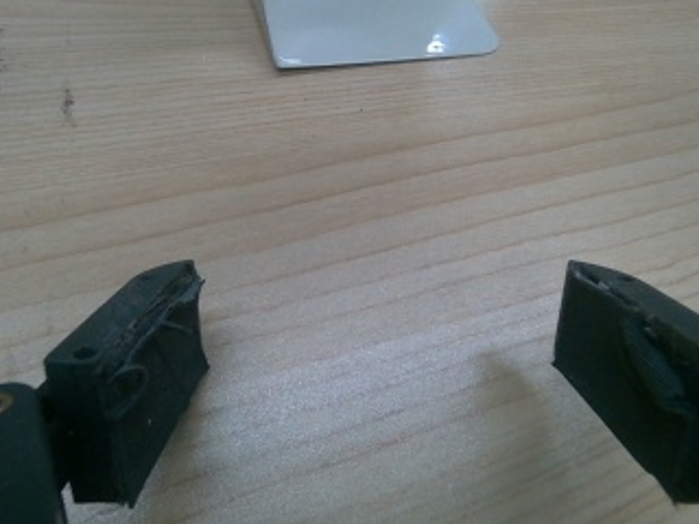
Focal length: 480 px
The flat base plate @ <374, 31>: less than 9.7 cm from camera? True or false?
false

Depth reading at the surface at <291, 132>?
The camera is separated from the surface at <291, 132> by 14.0 cm.

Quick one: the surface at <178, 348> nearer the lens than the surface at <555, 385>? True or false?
true

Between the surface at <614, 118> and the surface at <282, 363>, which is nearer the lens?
Looking at the surface at <282, 363> and the surface at <614, 118>, the camera sits closer to the surface at <282, 363>.

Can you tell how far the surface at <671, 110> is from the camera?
By my estimate, the surface at <671, 110> is 16.9 cm from the camera.

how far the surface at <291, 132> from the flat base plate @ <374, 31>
The segment joining the surface at <291, 132> and the flat base plate @ <374, 31> has a length of 5.6 cm.

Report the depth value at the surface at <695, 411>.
From where the picture was taken, the surface at <695, 411> is about 6.6 cm away.

